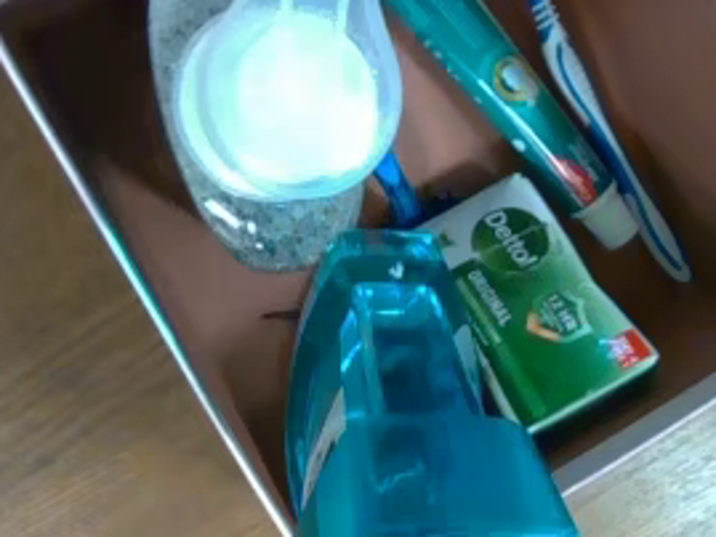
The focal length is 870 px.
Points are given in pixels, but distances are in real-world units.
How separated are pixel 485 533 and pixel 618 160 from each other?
28.8 cm

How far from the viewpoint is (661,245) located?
13.83 inches

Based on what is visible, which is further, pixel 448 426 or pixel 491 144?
pixel 491 144

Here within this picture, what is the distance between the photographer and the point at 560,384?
0.937 feet

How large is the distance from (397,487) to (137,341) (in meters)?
0.25

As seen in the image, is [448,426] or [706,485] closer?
[448,426]

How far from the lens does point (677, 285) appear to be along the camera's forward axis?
36.1 cm

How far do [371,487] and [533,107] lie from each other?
263mm

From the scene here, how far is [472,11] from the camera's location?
32.1 centimetres

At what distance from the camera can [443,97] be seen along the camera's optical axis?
13.18 inches

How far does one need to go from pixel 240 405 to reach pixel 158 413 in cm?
3.0

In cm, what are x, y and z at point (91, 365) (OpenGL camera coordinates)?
(-9.5, -3.6, -32.1)

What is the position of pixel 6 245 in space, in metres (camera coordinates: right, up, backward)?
(-0.119, 0.007, -0.311)

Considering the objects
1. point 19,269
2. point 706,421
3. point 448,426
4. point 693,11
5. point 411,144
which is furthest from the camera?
point 706,421

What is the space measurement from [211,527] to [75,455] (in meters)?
0.06

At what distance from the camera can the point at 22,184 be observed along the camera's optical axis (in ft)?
1.02

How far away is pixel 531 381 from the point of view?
0.29 m

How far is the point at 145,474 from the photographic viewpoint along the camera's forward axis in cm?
33.0

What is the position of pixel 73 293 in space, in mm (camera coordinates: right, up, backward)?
(-99, -10, -317)

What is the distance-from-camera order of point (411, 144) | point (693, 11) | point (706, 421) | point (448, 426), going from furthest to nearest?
point (706, 421) → point (411, 144) → point (693, 11) → point (448, 426)

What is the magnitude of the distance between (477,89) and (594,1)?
6.2cm

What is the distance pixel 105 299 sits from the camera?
0.32 m

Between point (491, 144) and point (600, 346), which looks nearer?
point (600, 346)
